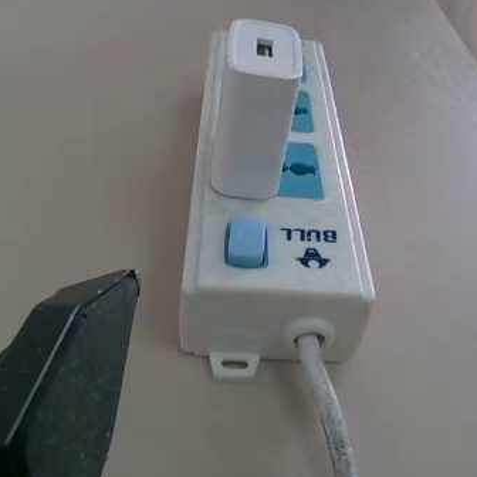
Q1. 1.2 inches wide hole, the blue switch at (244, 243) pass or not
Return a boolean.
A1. True

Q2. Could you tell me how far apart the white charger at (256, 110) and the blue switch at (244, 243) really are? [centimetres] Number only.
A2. 3.8

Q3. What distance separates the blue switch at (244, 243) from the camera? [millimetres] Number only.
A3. 162

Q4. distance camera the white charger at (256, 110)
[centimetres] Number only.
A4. 15.9

